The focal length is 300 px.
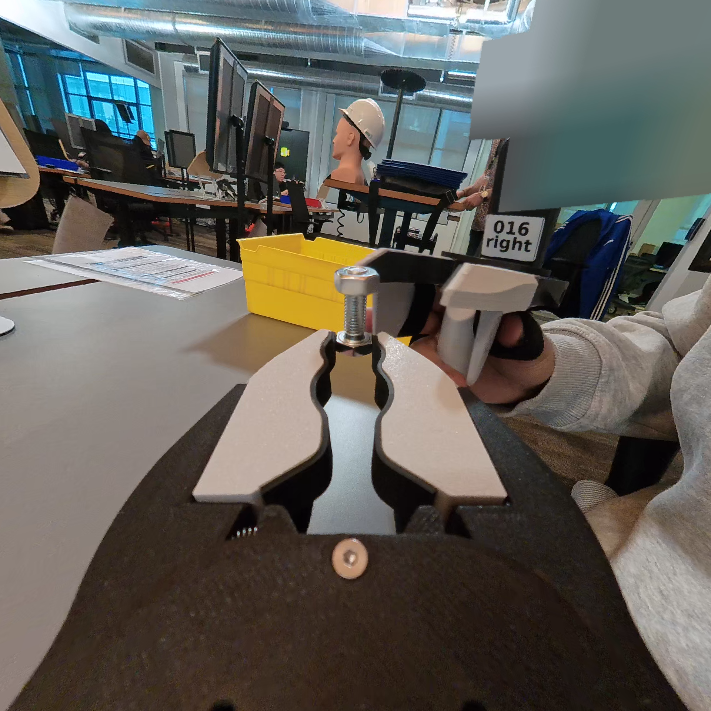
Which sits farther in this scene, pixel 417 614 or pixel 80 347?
pixel 80 347

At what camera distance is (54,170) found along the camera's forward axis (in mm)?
2851

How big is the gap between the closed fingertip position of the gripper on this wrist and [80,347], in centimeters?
31.9

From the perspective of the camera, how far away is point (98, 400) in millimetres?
241

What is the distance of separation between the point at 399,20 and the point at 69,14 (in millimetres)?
5318

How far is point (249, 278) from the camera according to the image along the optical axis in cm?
41.7

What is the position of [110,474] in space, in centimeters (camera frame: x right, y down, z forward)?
(-15.3, 7.4, 18.6)

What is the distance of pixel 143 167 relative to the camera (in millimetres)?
3270

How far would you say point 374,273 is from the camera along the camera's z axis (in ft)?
0.399

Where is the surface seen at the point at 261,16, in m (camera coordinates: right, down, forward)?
(-1.194, -4.329, 3.809)

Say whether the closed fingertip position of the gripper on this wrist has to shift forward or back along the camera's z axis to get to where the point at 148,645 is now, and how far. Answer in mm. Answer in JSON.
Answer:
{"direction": "back", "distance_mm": 103}

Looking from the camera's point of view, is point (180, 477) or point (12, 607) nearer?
point (180, 477)

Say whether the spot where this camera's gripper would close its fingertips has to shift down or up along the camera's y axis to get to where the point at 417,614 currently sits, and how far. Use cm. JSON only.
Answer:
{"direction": "down", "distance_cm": 4.7}

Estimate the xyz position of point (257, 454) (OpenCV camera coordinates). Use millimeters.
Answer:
(-24, 24, 72)

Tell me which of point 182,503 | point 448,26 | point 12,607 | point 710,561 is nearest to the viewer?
point 182,503

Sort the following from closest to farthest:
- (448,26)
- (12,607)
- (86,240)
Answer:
(12,607), (86,240), (448,26)

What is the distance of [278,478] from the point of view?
67mm

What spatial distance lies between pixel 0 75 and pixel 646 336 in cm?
782.6

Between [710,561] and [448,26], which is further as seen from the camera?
[448,26]

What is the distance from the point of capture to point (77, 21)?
4681mm

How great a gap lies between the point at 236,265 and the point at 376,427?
0.707 meters

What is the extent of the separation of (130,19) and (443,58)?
15.590 ft

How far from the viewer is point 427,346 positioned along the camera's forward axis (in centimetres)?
21.5

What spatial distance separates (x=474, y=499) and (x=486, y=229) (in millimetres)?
219

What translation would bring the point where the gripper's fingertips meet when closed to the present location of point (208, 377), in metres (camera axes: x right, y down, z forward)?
(-0.143, 0.031, 0.148)

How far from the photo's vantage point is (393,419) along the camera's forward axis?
8.2cm
